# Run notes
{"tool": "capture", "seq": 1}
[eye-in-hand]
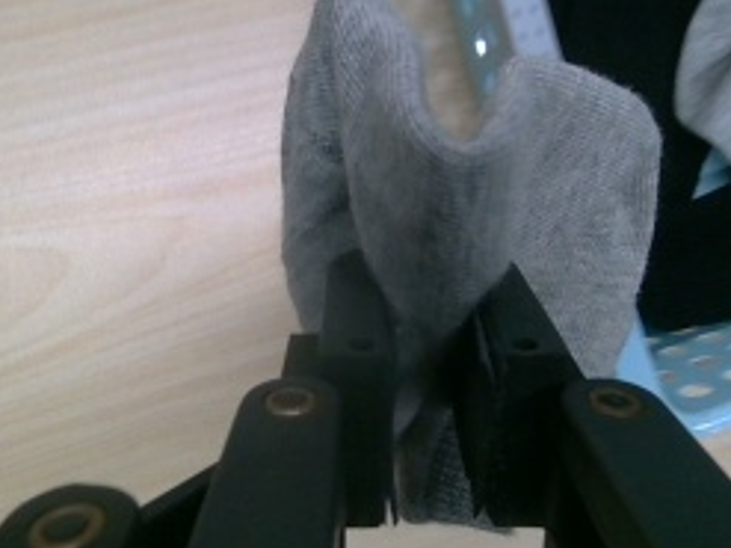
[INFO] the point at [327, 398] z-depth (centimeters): 7
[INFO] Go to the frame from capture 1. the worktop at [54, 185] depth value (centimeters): 22
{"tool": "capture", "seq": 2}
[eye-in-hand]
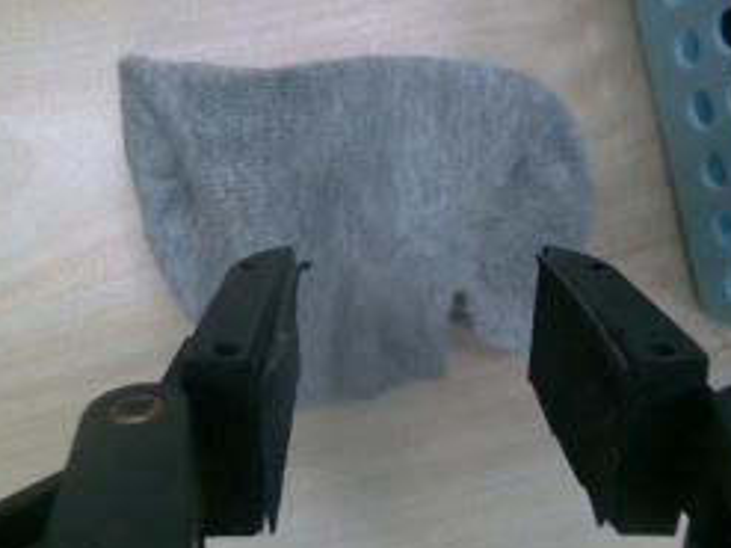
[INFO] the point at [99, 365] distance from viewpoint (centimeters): 16
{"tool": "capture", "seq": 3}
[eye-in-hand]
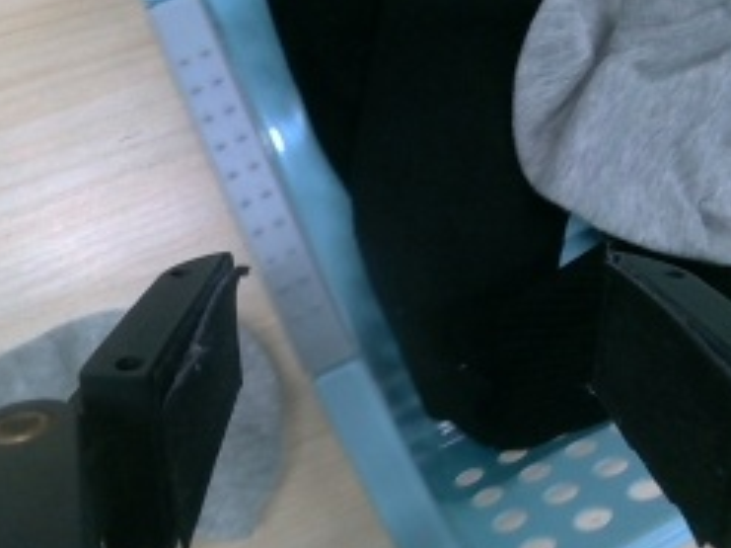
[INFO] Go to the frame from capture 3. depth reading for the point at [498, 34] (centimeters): 20
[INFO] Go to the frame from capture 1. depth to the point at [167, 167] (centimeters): 23
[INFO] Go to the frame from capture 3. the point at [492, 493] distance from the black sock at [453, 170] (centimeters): 10
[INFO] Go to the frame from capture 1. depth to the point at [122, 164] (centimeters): 23
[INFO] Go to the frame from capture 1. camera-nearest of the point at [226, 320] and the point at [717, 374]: point at [717, 374]
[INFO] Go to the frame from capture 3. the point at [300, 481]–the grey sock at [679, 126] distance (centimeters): 17
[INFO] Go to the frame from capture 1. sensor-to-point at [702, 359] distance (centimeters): 21
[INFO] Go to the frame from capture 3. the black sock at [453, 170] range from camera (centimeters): 21
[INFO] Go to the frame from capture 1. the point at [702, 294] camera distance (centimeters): 23
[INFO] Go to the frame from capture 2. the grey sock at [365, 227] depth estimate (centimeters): 16
